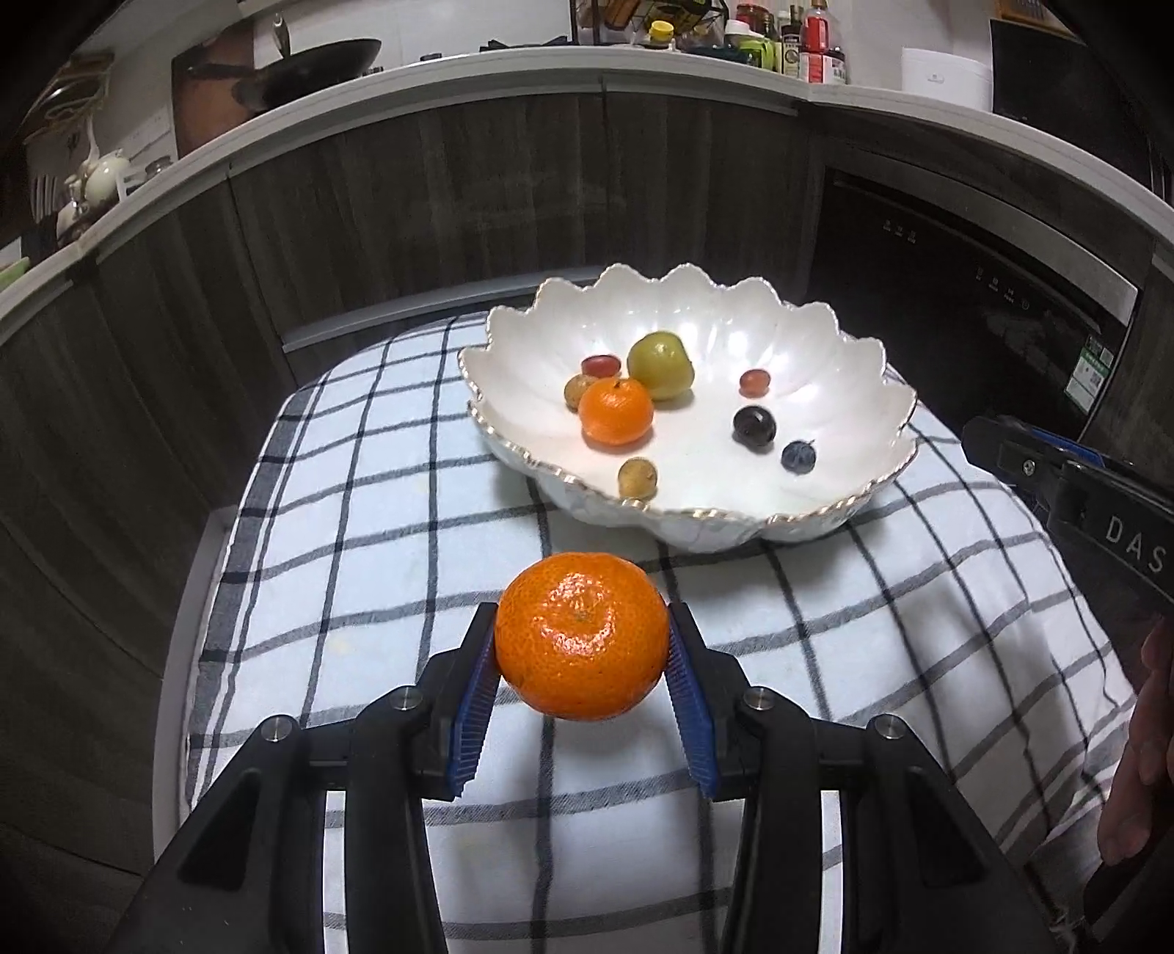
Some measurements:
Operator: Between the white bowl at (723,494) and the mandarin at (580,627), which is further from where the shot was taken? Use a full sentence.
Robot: Seen from the camera, of the mandarin at (580,627) and the white bowl at (723,494) the further one is the white bowl.
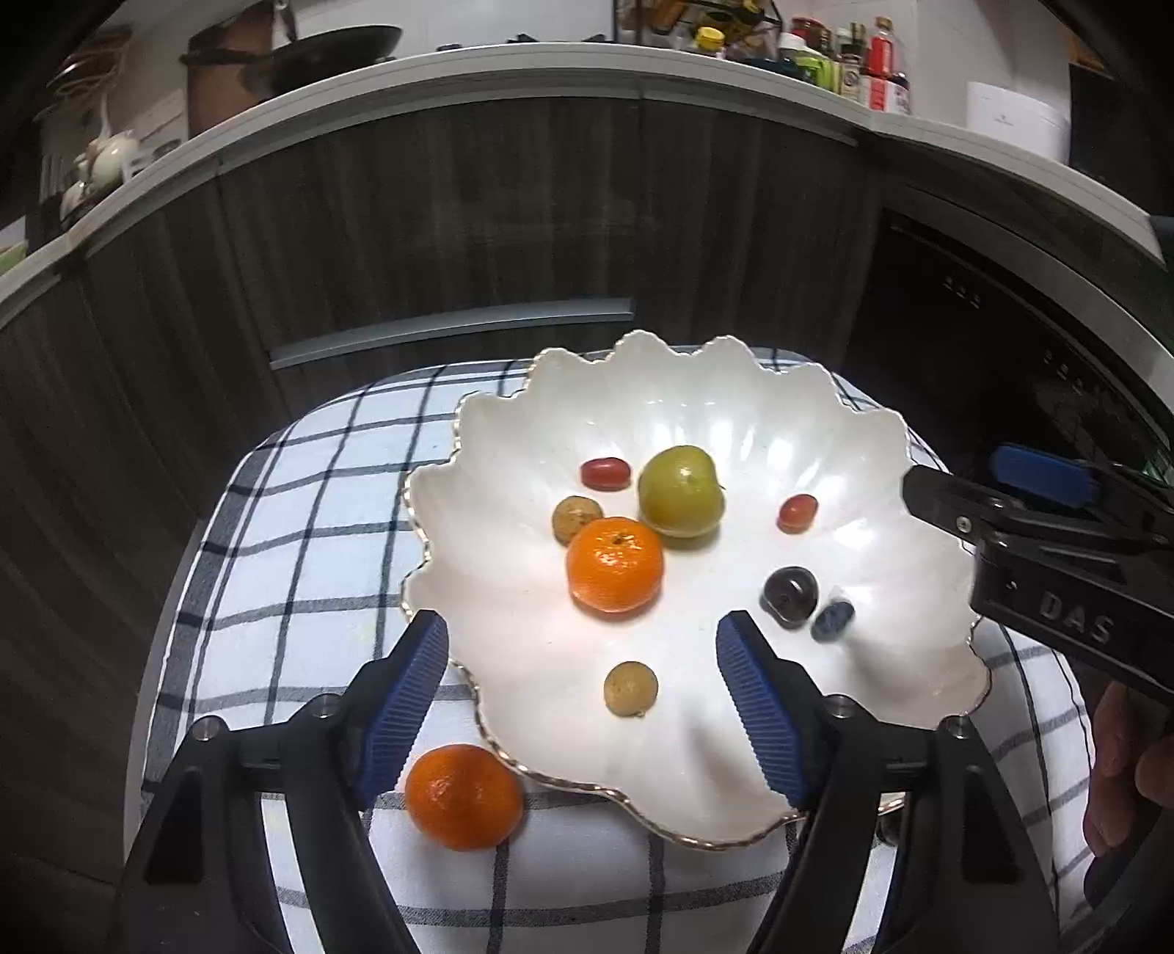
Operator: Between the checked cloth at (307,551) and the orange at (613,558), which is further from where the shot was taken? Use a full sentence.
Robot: Seen from the camera, of the orange at (613,558) and the checked cloth at (307,551) the further one is the checked cloth.
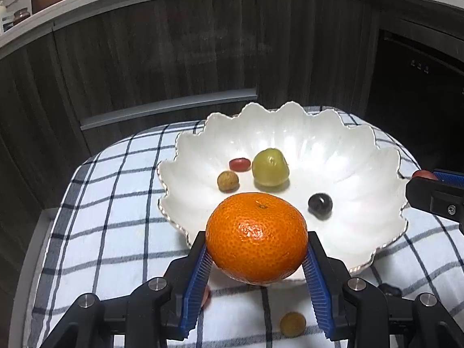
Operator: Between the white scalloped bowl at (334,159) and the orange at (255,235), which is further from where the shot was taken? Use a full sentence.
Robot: Seen from the camera, of the orange at (255,235) and the white scalloped bowl at (334,159) the further one is the white scalloped bowl.
